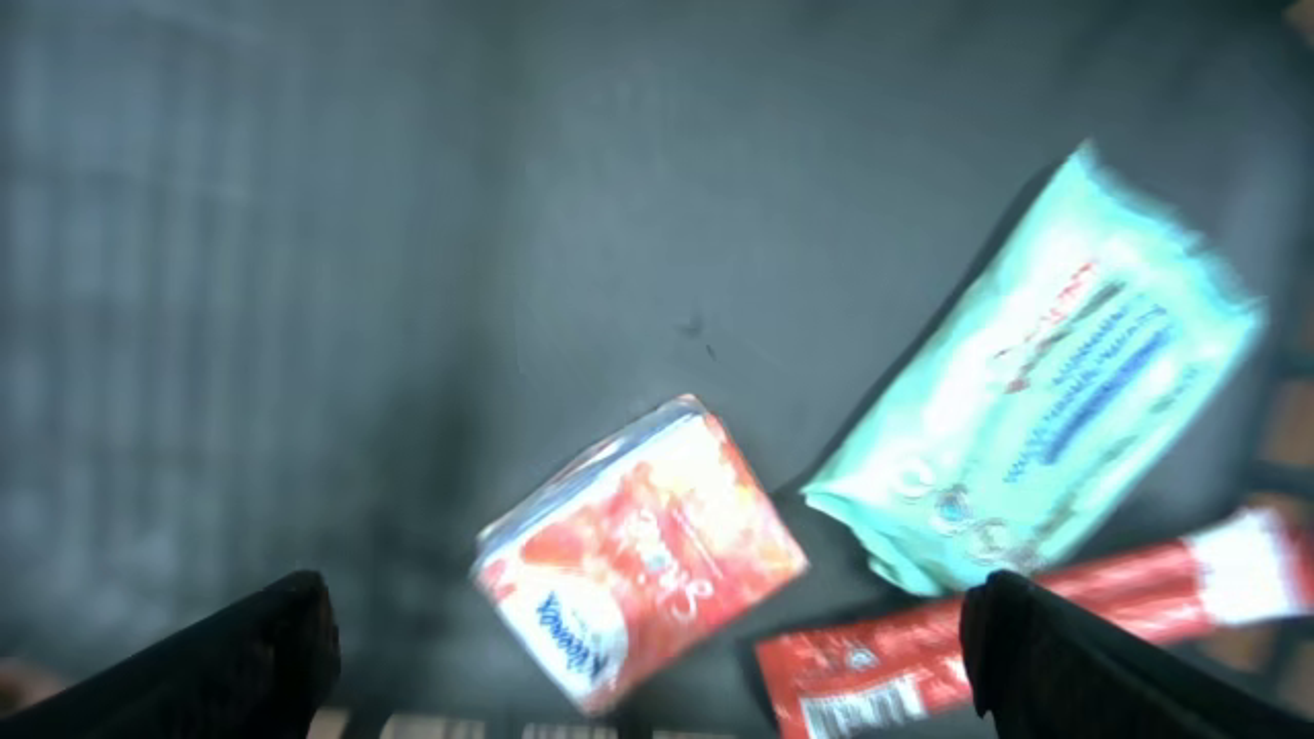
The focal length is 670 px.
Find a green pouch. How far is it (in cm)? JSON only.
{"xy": [1101, 327], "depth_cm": 18.3}
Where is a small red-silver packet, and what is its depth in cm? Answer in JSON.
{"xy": [645, 547], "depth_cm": 16.6}
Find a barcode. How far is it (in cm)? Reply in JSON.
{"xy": [883, 707], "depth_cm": 18.2}
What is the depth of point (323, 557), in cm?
17.5
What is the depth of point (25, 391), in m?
0.160
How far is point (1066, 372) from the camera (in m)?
0.183
